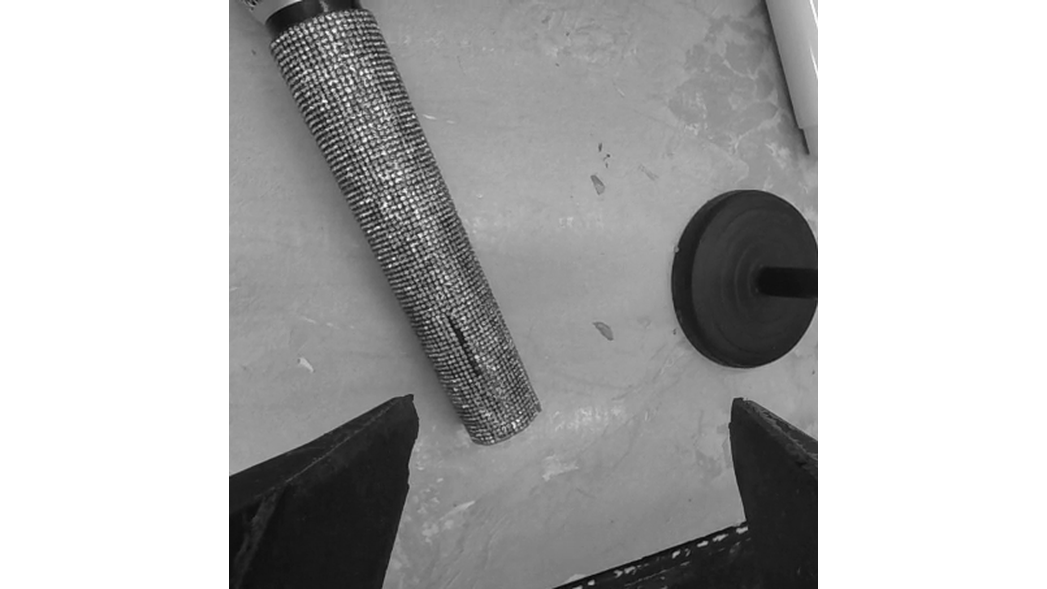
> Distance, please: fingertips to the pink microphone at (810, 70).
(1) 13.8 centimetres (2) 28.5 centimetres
(2)
